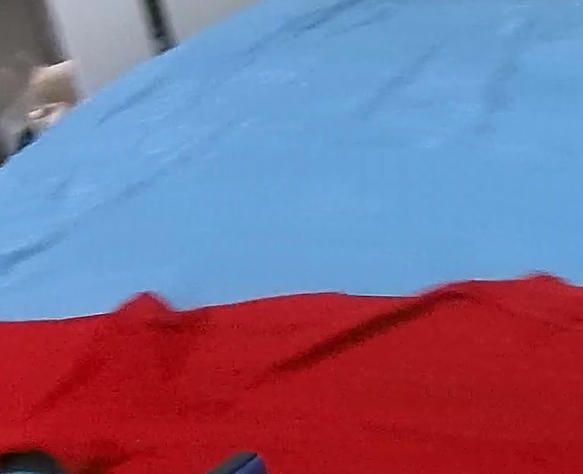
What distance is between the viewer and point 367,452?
0.287 m

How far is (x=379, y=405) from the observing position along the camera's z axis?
309 millimetres

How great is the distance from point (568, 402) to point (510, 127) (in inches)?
11.90

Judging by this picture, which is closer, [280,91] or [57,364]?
[57,364]

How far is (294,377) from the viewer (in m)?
0.341

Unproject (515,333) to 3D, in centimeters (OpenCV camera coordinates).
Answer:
(11.9, 5.1, 32.0)

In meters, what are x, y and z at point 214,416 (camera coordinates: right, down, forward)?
(-0.044, 0.094, 0.332)

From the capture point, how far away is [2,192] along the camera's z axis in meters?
0.669

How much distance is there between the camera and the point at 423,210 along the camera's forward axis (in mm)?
441

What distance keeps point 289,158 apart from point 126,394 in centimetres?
26.7

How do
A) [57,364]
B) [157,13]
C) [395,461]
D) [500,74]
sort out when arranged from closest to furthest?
[395,461], [57,364], [500,74], [157,13]

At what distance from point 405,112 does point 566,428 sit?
14.98 inches

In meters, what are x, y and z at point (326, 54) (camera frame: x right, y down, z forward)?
(0.034, -0.225, 0.763)

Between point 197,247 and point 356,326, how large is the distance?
16.8 centimetres

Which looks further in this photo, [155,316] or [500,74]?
[500,74]

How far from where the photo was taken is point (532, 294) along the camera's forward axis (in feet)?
1.117

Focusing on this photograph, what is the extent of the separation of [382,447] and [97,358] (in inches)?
7.96

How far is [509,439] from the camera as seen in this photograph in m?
0.269

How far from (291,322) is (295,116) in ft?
1.001

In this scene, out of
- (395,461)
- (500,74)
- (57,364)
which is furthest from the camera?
(500,74)

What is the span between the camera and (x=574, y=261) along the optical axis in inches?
14.11

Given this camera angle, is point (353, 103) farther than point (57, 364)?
Yes

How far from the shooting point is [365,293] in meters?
0.384
